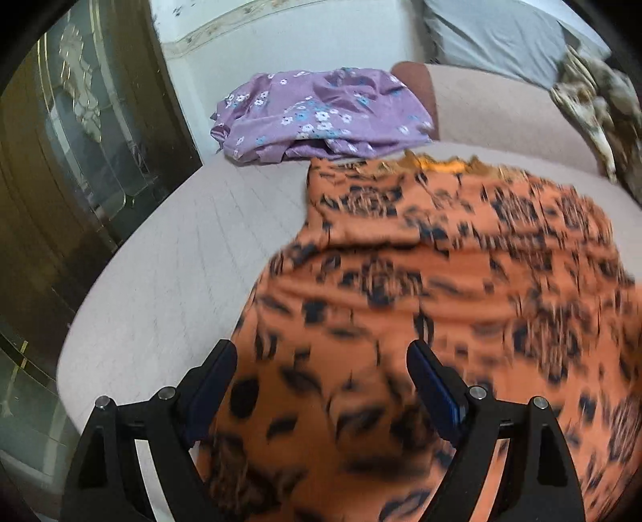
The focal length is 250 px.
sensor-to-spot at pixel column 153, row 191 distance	0.726 m.
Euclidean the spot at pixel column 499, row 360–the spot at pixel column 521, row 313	0.047 m.
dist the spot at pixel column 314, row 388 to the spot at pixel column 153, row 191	0.937 m.
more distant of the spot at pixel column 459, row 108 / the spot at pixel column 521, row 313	The spot at pixel column 459, row 108.
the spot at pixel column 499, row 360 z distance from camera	0.124 m.
